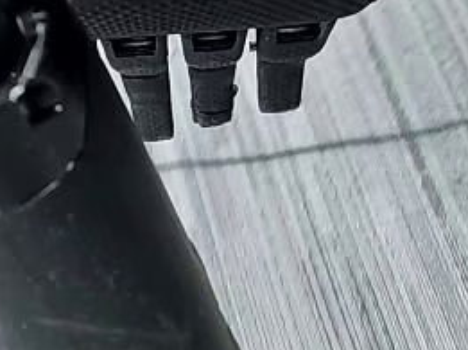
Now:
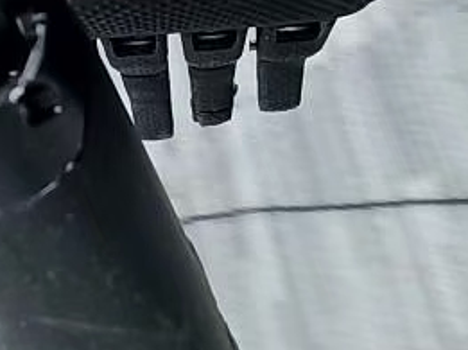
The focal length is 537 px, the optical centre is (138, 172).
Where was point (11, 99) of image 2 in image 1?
on the gripper
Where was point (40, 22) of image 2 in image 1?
on the gripper
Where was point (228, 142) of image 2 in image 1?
hidden
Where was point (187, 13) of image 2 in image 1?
on the gripper
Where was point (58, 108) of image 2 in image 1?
on the gripper
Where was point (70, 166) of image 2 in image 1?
on the gripper
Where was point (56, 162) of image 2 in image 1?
on the gripper
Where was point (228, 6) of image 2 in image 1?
on the gripper
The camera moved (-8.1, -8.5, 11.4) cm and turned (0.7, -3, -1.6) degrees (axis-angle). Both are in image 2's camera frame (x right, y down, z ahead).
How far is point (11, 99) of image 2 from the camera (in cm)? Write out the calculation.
Same point in image 1: it moves with the camera, so can't triangulate
Depth by eye ~ 5.3 cm
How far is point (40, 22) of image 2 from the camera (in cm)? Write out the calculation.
Same point in image 1: it moves with the camera, so can't triangulate
Depth by eye ~ 5.7 cm
